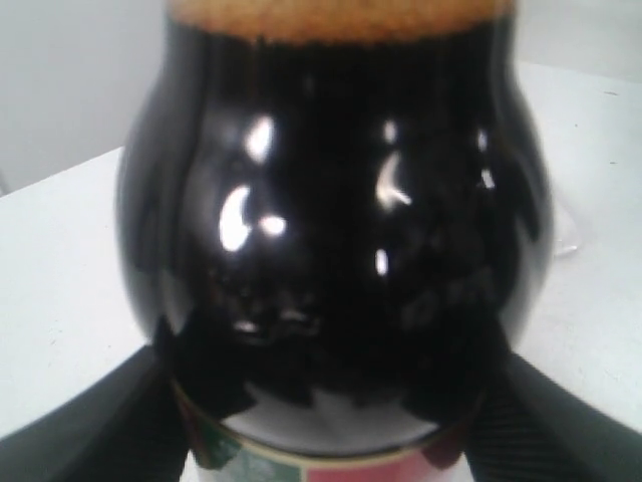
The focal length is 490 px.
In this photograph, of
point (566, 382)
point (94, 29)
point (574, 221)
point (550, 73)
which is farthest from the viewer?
point (550, 73)

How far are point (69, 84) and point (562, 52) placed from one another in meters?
0.685

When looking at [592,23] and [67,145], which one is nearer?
[67,145]

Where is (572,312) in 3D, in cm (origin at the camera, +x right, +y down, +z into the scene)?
(15.9, 5.9, 31.4)

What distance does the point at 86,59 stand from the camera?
0.493 metres

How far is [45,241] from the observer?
1.391 feet

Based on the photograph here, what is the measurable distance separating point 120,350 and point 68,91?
0.301 metres

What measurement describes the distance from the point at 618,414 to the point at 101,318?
1.042ft

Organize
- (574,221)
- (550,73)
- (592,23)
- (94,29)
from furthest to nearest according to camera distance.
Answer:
(592,23)
(550,73)
(94,29)
(574,221)

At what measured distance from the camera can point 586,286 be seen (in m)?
0.333

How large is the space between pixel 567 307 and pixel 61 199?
1.448ft

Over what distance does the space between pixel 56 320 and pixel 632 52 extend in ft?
2.660

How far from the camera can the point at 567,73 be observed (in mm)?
657

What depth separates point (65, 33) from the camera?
475mm

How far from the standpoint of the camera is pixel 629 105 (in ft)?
1.864

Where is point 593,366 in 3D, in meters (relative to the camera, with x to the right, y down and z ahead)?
(0.154, 0.083, 0.280)

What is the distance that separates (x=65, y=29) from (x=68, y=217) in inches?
7.08

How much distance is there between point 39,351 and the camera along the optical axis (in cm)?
32.3

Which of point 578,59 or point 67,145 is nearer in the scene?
point 67,145

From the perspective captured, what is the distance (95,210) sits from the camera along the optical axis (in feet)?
1.507

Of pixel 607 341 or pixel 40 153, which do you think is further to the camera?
pixel 40 153

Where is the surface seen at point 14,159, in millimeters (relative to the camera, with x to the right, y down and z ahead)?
(-305, -60, 500)

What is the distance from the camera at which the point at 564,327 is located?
304 millimetres
